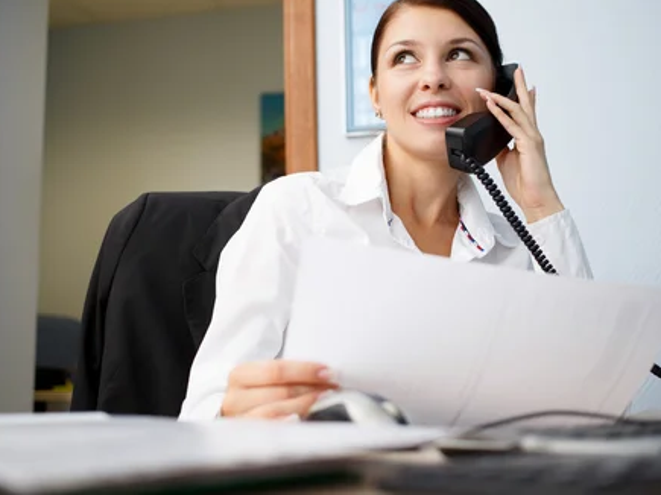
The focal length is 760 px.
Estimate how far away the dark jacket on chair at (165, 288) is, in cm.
108.9
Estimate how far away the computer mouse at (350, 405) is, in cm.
52.8
